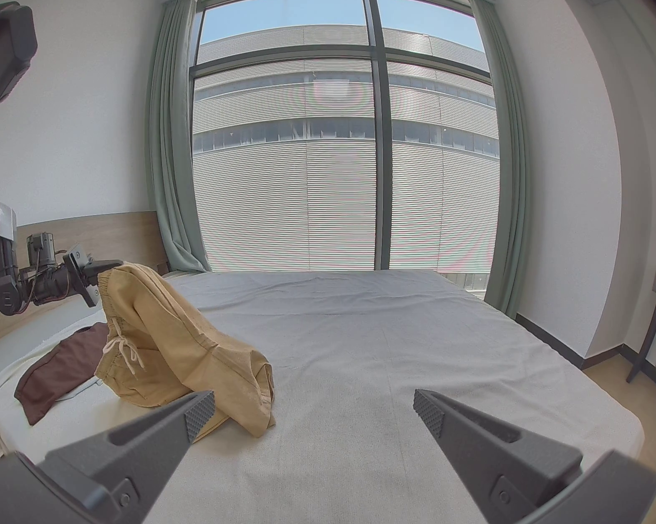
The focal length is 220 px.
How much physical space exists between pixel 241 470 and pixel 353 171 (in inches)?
63.98

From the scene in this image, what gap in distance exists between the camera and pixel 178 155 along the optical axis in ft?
3.973

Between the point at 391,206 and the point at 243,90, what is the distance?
4.552 feet

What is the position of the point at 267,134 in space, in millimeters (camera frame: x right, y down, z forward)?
(-414, -909, 1387)

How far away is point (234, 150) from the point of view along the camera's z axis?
4.531ft

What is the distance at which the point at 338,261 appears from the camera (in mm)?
1604

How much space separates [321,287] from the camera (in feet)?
3.660

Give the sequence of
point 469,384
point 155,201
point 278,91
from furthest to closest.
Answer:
point 278,91, point 155,201, point 469,384

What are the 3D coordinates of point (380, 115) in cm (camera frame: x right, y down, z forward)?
(36.7, -100.8, 133.0)

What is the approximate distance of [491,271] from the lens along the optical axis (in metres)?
1.464

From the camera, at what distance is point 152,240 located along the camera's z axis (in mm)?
1254

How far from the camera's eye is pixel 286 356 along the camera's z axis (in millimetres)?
537

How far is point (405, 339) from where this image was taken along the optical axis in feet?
2.030

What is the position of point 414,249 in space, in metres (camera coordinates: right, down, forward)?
(0.620, -0.100, 1.511)

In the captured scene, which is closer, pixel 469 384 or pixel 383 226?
pixel 469 384

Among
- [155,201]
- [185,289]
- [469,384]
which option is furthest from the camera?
[155,201]

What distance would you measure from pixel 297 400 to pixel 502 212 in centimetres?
181.5

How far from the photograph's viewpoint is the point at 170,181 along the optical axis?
4.030ft

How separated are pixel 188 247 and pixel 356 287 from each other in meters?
1.196

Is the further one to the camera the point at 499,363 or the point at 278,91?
the point at 278,91

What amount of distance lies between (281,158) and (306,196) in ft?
1.045

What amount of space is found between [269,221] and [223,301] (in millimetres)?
753
